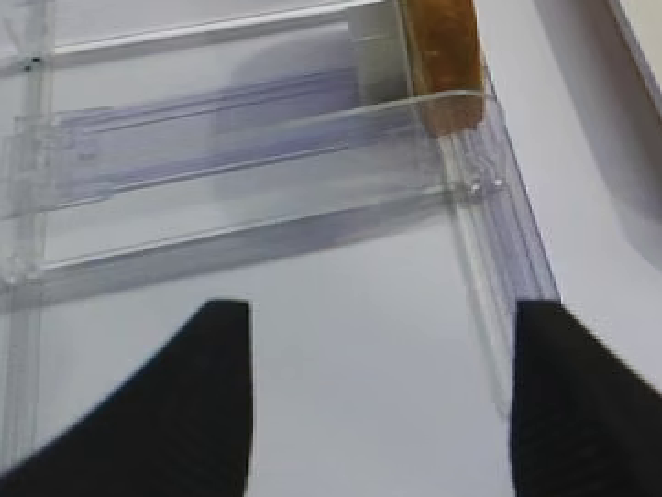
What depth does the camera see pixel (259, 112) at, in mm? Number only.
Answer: 353
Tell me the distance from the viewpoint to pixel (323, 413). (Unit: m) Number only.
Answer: 0.292
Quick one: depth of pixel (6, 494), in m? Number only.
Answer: 0.075
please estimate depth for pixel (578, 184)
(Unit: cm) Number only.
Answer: 31.9
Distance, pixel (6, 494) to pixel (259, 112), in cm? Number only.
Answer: 28.7
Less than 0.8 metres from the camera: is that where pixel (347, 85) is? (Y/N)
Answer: Y.
